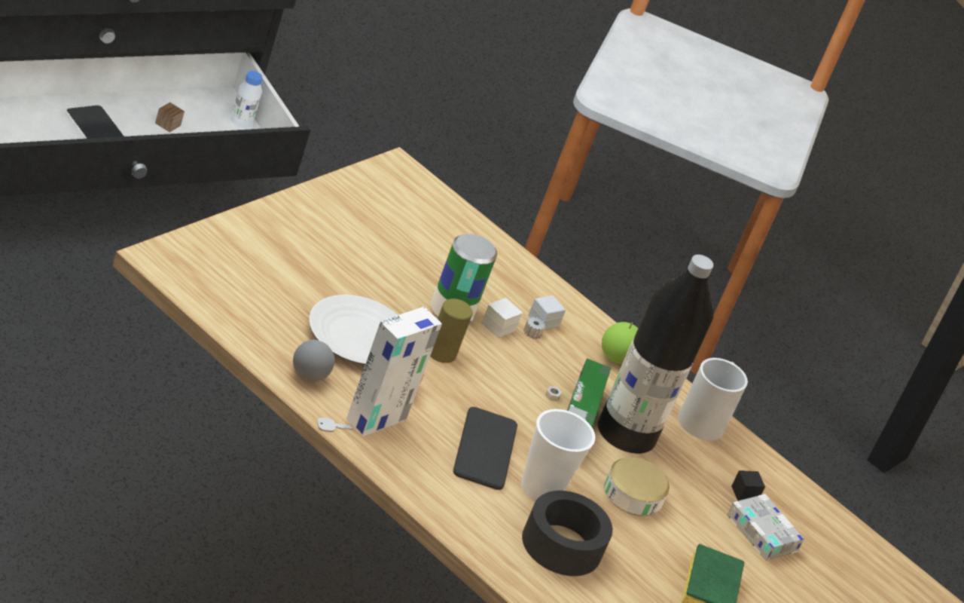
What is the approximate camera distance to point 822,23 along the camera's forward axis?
5.93 metres

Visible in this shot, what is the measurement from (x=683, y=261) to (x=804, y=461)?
58.4 centimetres

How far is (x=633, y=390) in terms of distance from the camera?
10.910ft

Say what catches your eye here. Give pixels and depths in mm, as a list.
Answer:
- cube (501, 317): 3479 mm

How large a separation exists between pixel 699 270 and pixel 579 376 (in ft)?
0.99

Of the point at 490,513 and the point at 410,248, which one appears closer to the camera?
the point at 490,513

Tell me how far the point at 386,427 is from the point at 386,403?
0.06 metres

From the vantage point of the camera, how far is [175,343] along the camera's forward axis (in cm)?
428.1

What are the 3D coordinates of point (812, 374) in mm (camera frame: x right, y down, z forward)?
(649, 144, 4777)

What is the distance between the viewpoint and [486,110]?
5176mm

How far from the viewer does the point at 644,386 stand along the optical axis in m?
3.31

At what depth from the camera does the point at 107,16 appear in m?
4.36

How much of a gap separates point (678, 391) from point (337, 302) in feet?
1.63

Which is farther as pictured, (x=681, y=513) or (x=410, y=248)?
(x=410, y=248)

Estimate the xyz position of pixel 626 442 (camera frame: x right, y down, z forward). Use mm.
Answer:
(200, 196, 3371)

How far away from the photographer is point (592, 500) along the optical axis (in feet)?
10.51

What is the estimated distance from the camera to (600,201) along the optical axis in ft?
16.51
